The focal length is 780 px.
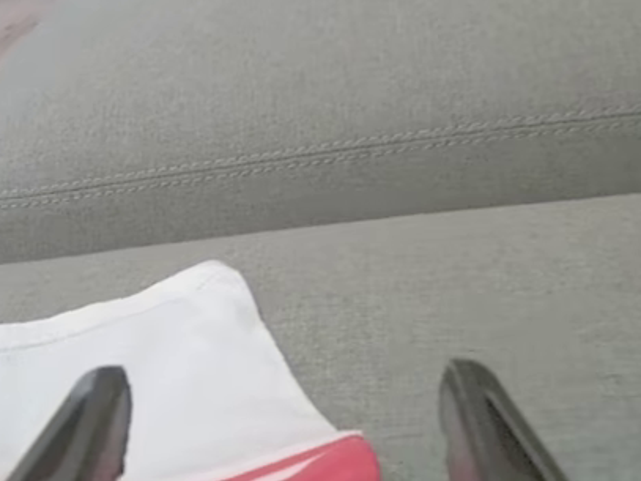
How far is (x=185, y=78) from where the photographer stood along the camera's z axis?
47.7 centimetres

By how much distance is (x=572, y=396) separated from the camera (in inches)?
7.72

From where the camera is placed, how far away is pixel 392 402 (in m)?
0.20

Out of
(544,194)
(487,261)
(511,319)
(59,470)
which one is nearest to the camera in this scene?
(59,470)

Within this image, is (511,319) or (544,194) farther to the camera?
(544,194)

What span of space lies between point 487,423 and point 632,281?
16.1cm

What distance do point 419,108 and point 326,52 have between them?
74mm

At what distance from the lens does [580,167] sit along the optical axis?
413 millimetres

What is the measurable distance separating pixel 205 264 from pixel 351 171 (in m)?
0.17

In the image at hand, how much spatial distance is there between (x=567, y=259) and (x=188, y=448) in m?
0.14

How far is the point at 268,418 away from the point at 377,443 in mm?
30

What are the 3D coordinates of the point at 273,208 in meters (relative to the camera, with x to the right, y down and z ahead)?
(-0.026, -0.017, 0.430)

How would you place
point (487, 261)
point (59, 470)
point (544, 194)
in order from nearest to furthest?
point (59, 470) → point (487, 261) → point (544, 194)

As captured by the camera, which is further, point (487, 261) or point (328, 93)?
point (328, 93)

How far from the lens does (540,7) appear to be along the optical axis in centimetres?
47.4

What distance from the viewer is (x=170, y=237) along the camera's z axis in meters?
0.43

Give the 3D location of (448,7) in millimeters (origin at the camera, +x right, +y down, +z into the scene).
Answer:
(75, -137, 485)

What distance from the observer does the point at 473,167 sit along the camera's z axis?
1.368ft

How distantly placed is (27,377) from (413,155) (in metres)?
0.25

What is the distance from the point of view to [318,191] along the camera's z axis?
1.399ft

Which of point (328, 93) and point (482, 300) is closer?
point (482, 300)

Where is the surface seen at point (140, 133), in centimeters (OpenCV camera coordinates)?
(-10.3, -6.1, 45.1)

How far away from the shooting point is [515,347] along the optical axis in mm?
215
